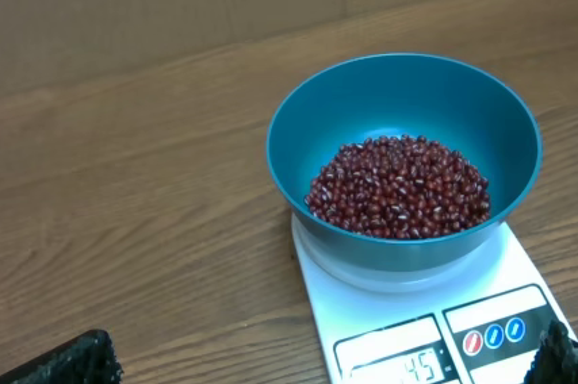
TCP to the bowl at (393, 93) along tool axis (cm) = 27.4
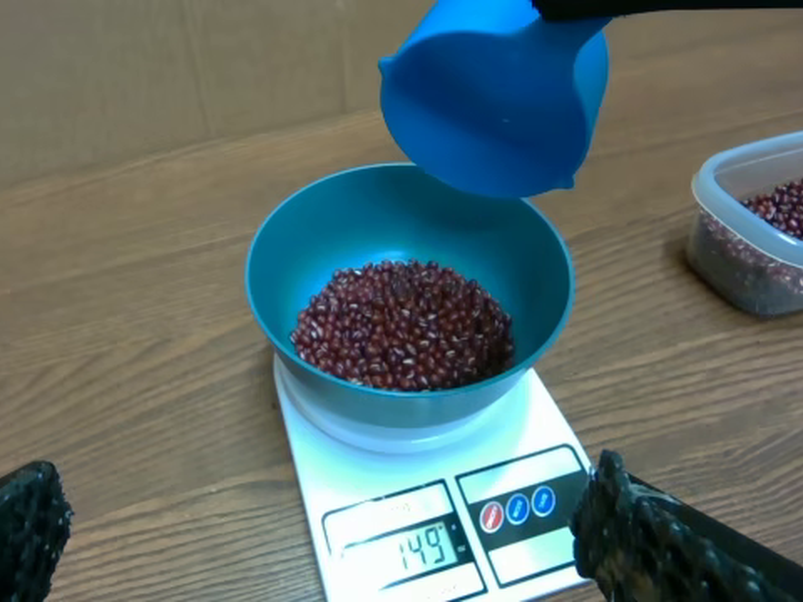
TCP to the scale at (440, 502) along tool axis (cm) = 13.6
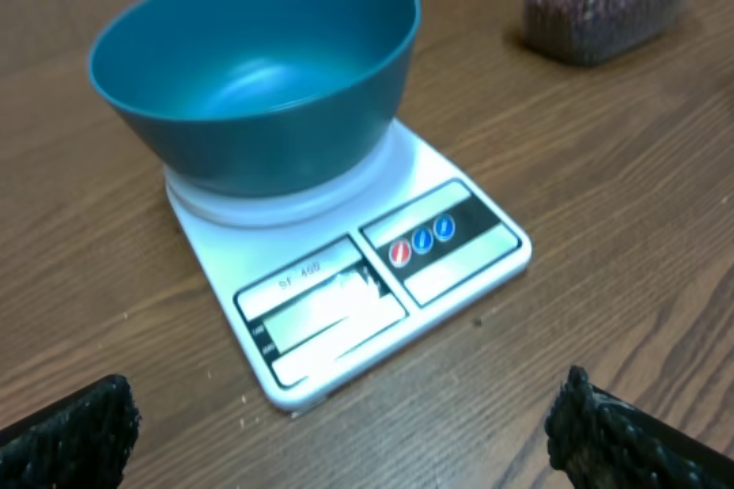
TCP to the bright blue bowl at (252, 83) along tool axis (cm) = 24.6
